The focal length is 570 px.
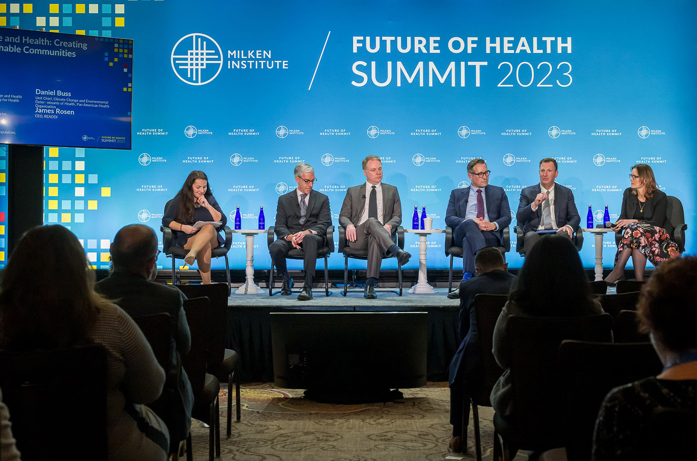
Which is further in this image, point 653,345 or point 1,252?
point 1,252

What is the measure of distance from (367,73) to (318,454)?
16.3 ft

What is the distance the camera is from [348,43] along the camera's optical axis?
6723 millimetres

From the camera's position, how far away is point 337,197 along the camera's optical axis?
22.2ft

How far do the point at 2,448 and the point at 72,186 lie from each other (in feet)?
20.6

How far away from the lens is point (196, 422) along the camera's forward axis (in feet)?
11.3

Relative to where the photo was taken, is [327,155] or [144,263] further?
[327,155]

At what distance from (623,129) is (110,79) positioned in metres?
5.55

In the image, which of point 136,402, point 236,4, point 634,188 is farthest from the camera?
point 236,4

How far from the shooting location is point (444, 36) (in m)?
6.70

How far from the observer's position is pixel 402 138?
6.75 meters

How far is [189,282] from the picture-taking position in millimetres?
6539

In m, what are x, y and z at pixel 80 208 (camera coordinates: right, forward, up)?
(-3.15, 6.73, 0.26)

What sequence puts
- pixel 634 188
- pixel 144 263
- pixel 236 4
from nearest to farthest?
pixel 144 263 < pixel 634 188 < pixel 236 4

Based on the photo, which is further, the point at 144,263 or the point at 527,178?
the point at 527,178

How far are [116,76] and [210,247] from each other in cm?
169

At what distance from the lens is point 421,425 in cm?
323

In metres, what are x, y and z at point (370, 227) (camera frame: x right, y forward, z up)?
(0.20, 5.25, 0.03)

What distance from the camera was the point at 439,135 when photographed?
266 inches

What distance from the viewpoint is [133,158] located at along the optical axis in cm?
675

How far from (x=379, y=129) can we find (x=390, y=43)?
101 cm

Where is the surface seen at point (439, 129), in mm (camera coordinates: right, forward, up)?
(1074, 6742, 1192)

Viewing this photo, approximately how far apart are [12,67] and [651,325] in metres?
5.19
